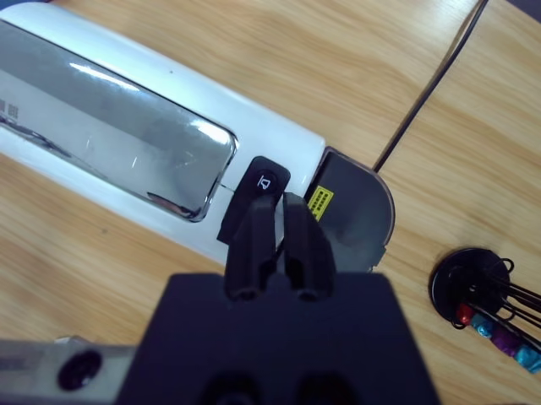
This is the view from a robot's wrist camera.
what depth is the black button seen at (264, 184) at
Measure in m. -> 0.127 metres
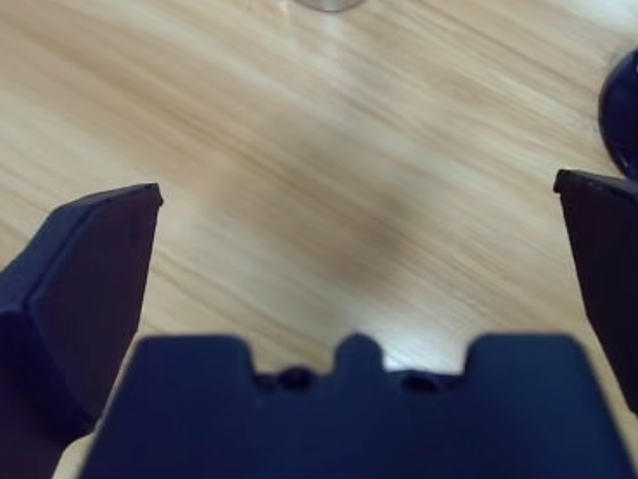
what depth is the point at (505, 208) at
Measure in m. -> 0.305 metres
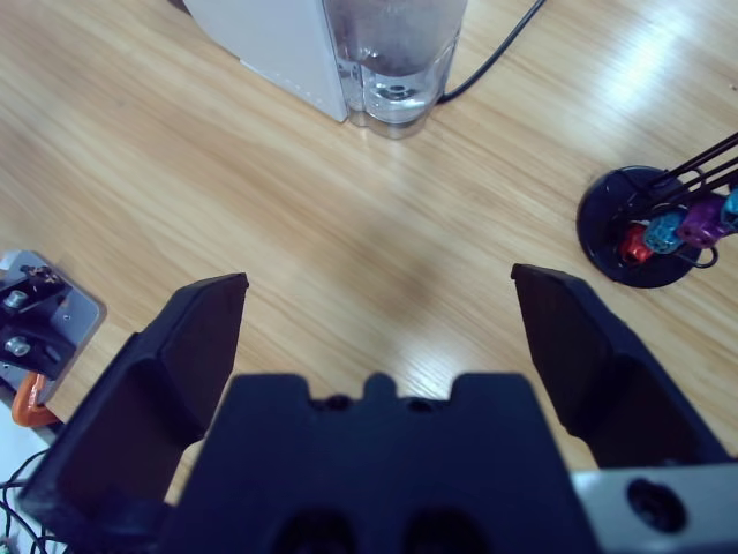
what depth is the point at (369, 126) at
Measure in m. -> 0.321 metres
